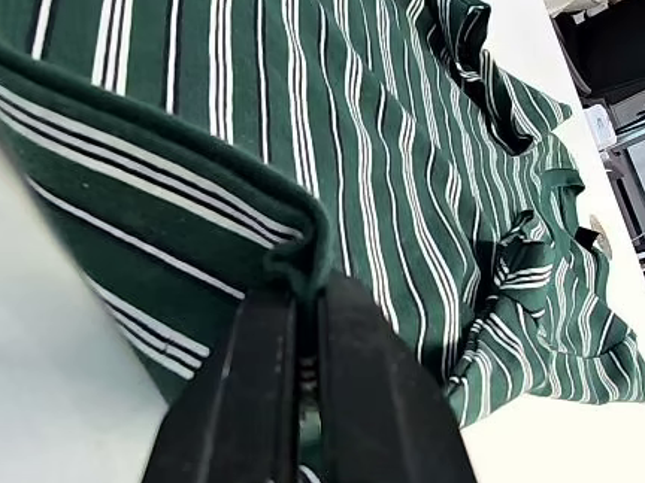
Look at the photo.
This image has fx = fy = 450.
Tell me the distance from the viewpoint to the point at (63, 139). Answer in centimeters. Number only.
10.2

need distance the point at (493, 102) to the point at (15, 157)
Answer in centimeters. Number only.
33.1

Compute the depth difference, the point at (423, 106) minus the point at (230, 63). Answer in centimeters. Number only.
10.6

